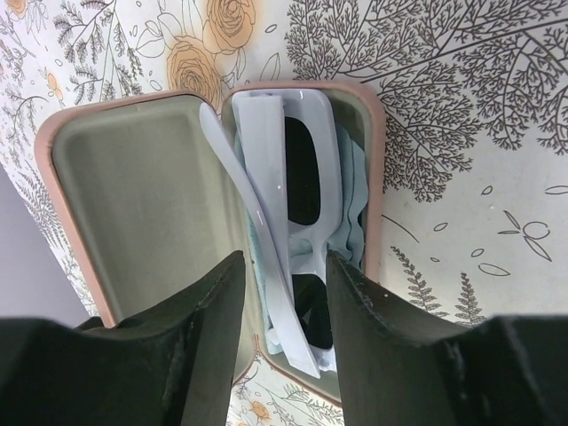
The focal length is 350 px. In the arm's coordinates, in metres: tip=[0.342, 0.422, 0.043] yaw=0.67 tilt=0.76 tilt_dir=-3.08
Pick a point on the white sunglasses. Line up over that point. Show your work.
White sunglasses: pixel (297, 226)
Where the gripper would land: (283, 261)
Offset right in the picture ≈ -0.003 m
Offset up in the picture ≈ 0.011 m
Picture right, in the arm's axes = (cos(yaw), sin(yaw)) = (cos(0.67), sin(0.67)) = (0.784, 0.621)
Picture up, in the arm's axes = (-sin(yaw), cos(yaw)) = (-0.621, 0.784)
Move = offset right × picture right + offset up × picture up = -0.003 × (0.784, 0.621) + 0.011 × (-0.621, 0.784) = (-0.009, 0.007) m
Goal = tip + move = (0.342, 0.422) + (-0.009, 0.007) = (0.333, 0.429) m
Distance to move = √((-0.009)² + 0.007²) = 0.011 m
Already lined up (within 0.02 m)? 0.011 < 0.02, so yes
